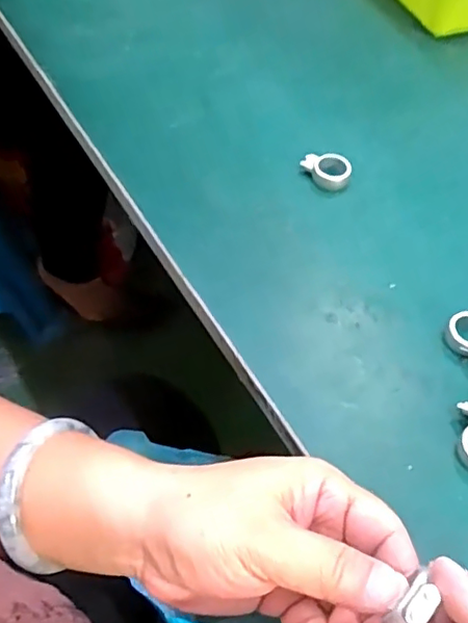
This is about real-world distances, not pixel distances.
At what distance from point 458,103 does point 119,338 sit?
0.875 meters

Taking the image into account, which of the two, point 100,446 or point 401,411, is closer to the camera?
point 100,446

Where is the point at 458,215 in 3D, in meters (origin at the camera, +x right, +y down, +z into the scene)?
(0.154, -0.064, 0.392)

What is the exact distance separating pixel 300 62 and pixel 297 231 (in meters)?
0.195

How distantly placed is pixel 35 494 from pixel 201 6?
45.8cm

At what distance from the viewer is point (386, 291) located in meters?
0.350

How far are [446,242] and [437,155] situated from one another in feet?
0.286

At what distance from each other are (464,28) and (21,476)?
1.647ft

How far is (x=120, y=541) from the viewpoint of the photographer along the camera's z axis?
23.3 centimetres

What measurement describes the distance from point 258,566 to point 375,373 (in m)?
0.149

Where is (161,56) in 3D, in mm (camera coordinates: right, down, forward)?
(-52, -196, 495)

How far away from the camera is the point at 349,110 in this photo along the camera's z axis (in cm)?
45.9

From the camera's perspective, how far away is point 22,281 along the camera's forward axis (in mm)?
1247

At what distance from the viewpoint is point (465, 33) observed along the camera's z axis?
527mm

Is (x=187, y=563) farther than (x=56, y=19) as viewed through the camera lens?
No

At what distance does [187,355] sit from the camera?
1.228 metres

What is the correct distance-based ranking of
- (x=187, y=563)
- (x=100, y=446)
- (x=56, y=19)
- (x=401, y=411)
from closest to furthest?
(x=187, y=563) → (x=100, y=446) → (x=401, y=411) → (x=56, y=19)

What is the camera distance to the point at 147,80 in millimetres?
471

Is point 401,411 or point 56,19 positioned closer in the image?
point 401,411

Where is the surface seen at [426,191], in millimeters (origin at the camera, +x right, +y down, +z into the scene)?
(135, -81, 401)

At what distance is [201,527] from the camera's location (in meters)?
0.211

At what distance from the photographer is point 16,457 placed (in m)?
0.256

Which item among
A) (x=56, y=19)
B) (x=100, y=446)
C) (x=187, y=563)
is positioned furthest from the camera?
(x=56, y=19)
